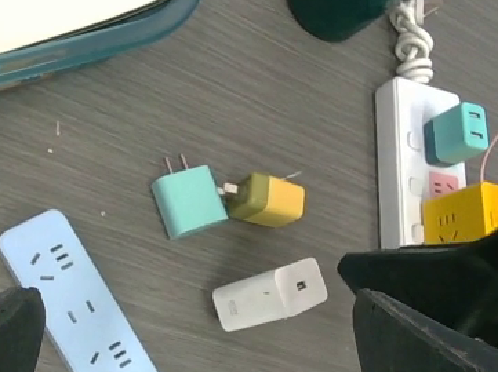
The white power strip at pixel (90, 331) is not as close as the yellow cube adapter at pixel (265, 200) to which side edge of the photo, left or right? right
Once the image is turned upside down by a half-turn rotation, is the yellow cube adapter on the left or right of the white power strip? left
